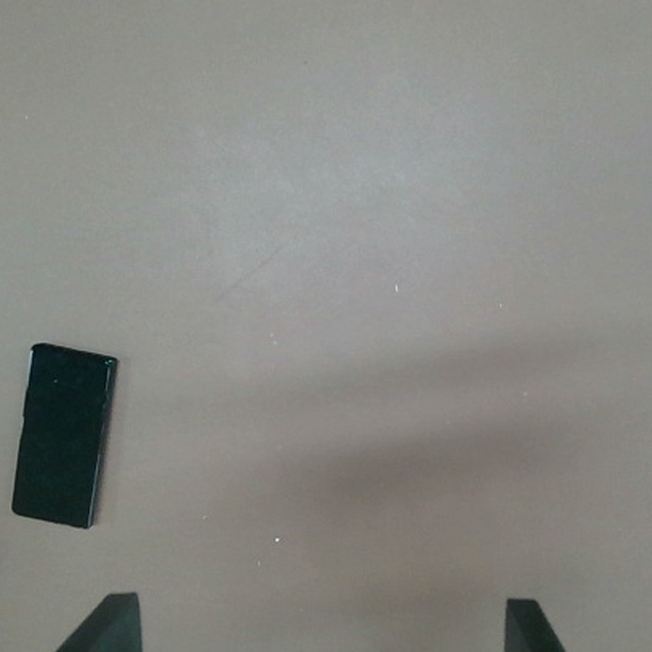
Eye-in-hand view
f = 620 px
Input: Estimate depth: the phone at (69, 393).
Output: 20.8 inches
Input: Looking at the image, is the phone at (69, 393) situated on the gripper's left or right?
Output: left
